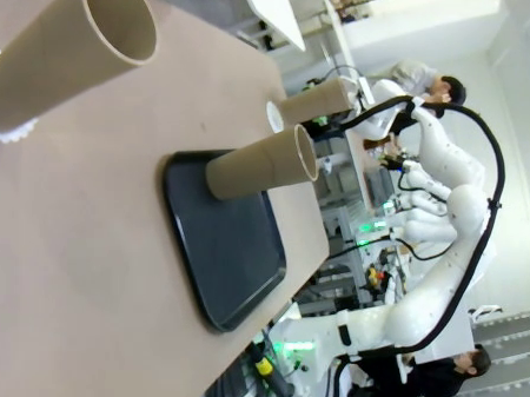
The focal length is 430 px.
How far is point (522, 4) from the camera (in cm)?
289.4
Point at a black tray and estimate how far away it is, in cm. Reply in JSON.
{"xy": [229, 239], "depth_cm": 68.5}
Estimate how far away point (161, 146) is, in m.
0.559
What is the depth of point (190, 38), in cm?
69.3
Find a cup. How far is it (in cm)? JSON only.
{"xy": [280, 159], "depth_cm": 59.4}
